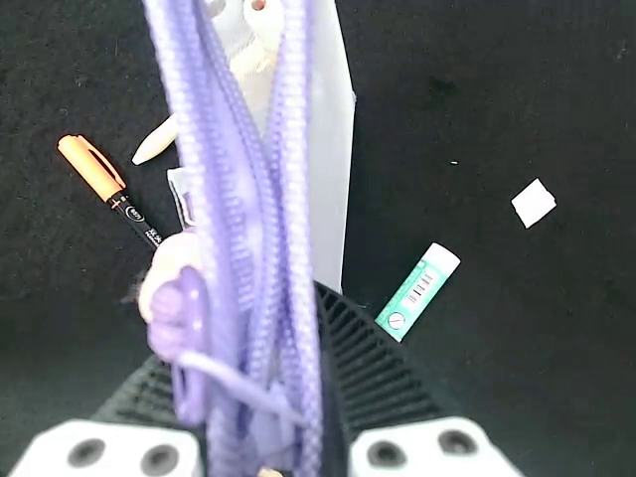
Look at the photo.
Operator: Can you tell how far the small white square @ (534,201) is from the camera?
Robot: About 0.28 metres from the camera.
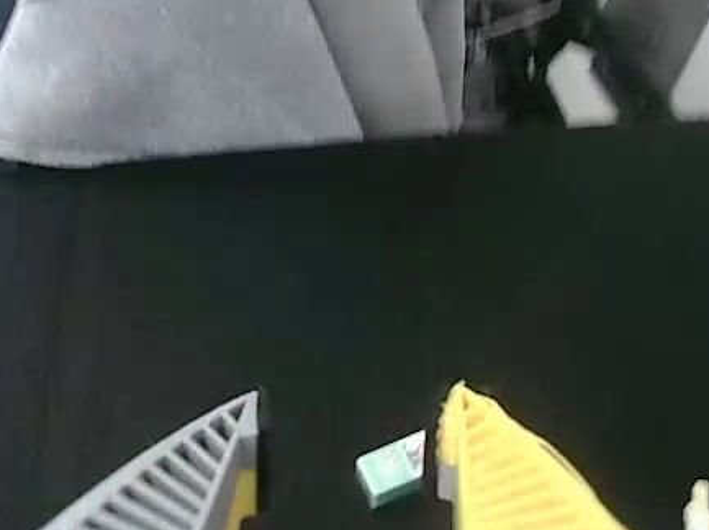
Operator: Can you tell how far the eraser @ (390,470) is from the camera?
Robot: About 0.29 metres from the camera.
